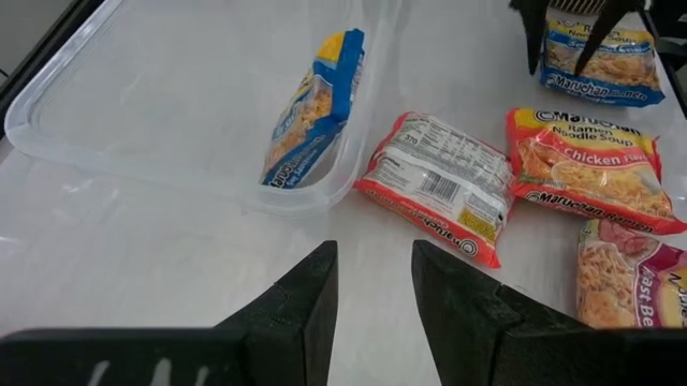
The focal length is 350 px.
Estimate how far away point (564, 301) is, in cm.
28.5
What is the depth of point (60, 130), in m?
0.355
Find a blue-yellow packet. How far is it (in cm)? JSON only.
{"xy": [313, 118], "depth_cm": 23.3}
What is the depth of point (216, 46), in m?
0.420
